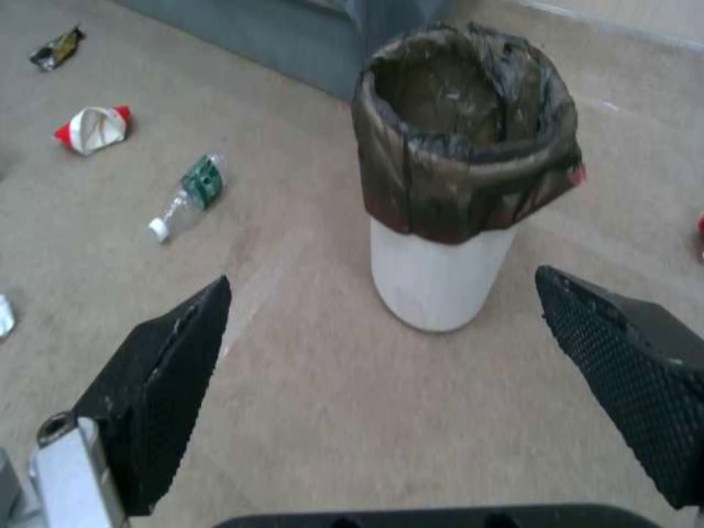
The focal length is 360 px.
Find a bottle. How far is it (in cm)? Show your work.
Position in the image: (199, 188)
Edges: (158, 239), (223, 157)
Span in the image = √((223 - 158)² + (239 - 157)²) = 105 px
True span ≈ 20.0 cm
Depth = focal length · true span / span in the image = 360 · 20.0 / 105 = 68.6 cm
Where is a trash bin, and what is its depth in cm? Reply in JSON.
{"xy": [466, 112], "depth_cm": 54.0}
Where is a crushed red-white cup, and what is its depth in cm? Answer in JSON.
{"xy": [99, 127], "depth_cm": 77.8}
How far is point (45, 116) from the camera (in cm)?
84.6
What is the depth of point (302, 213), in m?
0.67
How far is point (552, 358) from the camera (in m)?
0.52
